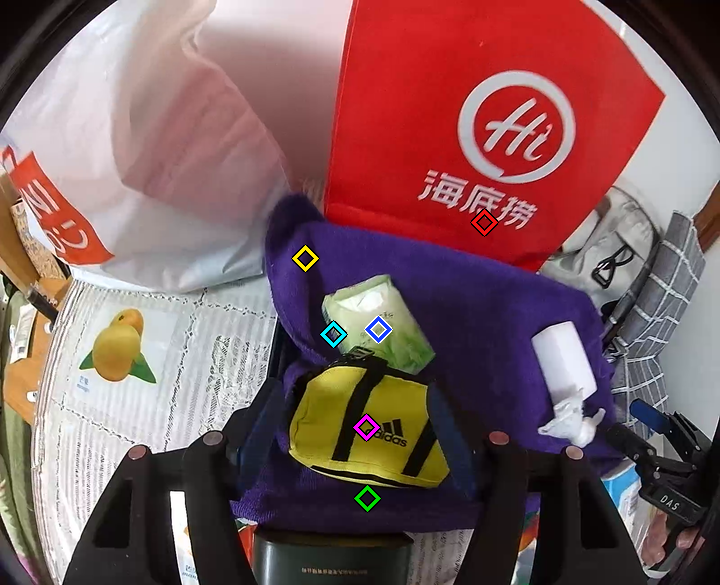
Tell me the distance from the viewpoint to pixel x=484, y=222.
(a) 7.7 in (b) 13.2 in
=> a
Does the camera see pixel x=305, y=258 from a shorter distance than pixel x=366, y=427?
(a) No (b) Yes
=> a
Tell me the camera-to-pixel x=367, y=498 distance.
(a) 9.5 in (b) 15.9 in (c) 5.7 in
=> c
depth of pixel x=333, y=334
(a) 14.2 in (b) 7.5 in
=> b
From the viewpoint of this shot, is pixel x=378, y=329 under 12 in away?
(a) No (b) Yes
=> b
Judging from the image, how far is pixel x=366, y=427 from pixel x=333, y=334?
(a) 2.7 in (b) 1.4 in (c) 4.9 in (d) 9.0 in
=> a
